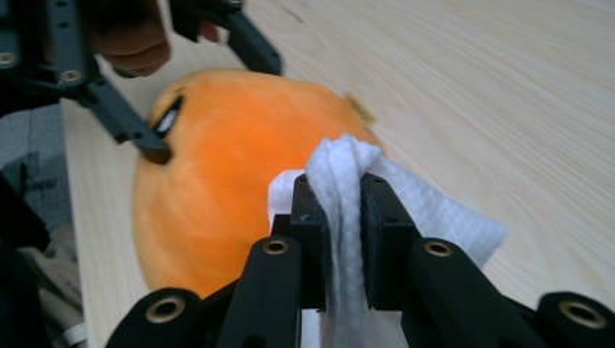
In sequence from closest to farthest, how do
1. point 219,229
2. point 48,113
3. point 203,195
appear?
point 219,229
point 203,195
point 48,113

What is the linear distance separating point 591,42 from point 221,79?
0.340 m

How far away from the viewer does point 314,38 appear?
336 millimetres

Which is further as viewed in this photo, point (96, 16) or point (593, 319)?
point (96, 16)

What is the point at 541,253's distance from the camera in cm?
17.6

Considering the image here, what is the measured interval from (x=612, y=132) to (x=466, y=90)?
0.101 metres

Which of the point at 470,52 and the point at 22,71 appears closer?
the point at 22,71

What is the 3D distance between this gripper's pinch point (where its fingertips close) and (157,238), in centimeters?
7.3

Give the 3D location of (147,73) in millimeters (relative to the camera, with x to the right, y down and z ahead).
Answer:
(-107, -67, 210)

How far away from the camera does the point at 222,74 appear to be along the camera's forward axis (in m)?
0.147

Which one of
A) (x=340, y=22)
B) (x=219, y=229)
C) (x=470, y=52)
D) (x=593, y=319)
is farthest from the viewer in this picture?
(x=340, y=22)

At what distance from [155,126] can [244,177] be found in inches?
2.64

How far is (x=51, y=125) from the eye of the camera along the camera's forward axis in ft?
4.501

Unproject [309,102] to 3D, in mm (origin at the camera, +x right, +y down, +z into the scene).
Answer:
(1, -27, 119)

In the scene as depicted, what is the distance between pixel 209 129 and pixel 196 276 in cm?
6.1

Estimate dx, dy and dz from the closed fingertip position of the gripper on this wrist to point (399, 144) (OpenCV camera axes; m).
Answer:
(0.060, -0.029, 0.122)

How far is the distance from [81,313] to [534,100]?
0.410m

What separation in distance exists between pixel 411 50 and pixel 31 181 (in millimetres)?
1449

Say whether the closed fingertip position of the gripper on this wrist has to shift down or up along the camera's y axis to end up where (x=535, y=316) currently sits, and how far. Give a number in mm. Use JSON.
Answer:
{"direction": "down", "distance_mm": 18}

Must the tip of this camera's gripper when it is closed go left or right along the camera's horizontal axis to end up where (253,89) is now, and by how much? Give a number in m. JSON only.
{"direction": "left", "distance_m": 0.031}

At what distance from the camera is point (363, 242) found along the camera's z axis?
0.084 meters

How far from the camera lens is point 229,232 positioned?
0.098 m

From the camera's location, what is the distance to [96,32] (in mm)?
170

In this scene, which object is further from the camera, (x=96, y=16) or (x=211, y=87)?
(x=96, y=16)

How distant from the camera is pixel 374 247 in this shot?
73 mm

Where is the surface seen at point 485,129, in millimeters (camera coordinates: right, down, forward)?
(134, -33, 236)

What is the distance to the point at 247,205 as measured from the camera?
0.099 metres
